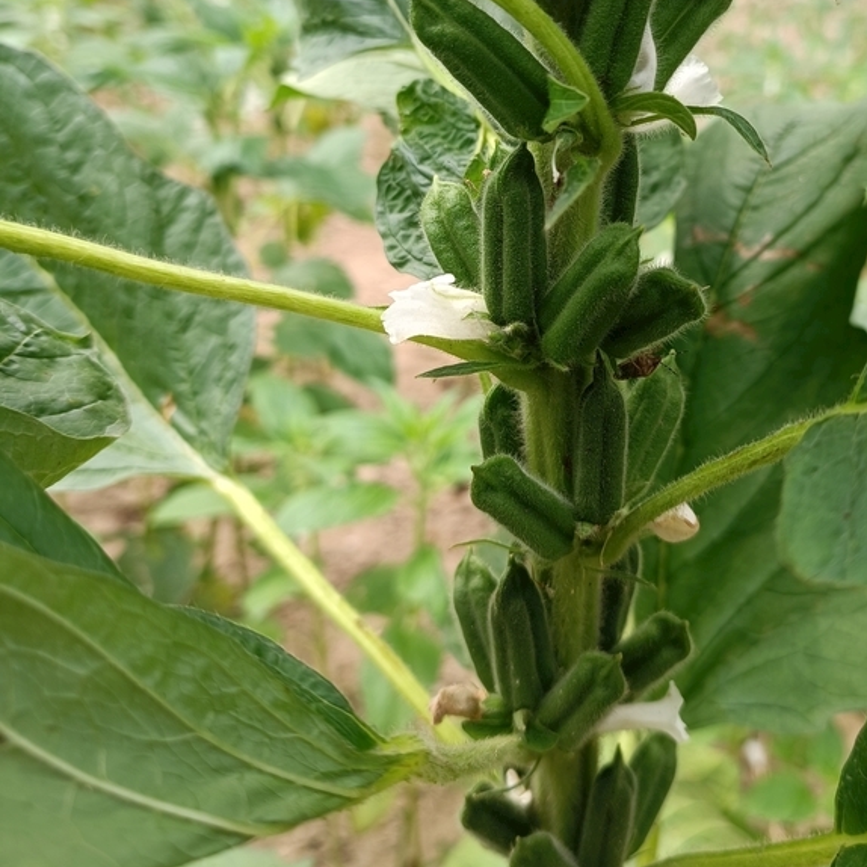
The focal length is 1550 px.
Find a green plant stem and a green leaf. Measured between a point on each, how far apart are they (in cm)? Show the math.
Green plant stem: pixel (327, 595), depth ≈ 25.2 cm
Green leaf: pixel (759, 388), depth ≈ 25.5 cm
Offset in the image plane ≈ 7.8 cm
Depth offset = 25.5 - 25.2 = 0.3 cm
Total distance = √(offset in the image plane² + depth offset²) = √(7.8² + 0.3²) = 7.8 cm
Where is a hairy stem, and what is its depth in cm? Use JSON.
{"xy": [728, 863], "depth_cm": 21.4}
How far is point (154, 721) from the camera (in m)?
0.16
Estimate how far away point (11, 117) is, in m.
0.24
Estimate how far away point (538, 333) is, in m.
0.19
